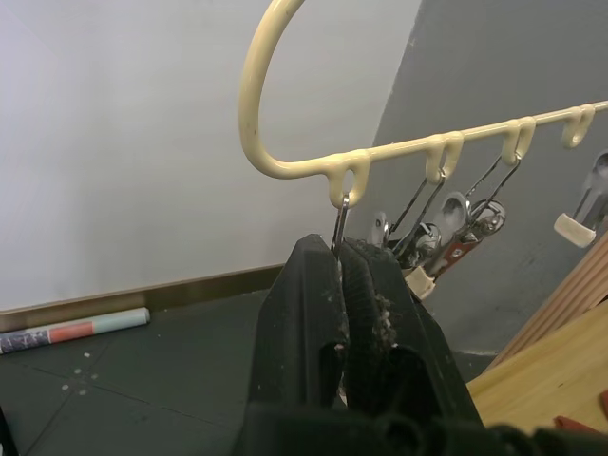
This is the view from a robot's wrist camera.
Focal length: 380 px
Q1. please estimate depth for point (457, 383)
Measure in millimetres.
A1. Approx. 64 mm.

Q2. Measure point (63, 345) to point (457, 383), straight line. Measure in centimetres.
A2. Approx. 115.6 cm.

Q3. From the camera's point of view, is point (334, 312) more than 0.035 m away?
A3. Yes.

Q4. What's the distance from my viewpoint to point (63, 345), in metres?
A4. Approx. 0.972 m.

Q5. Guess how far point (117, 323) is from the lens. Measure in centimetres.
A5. Approx. 100.9 cm.

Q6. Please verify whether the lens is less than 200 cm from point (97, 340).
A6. Yes.

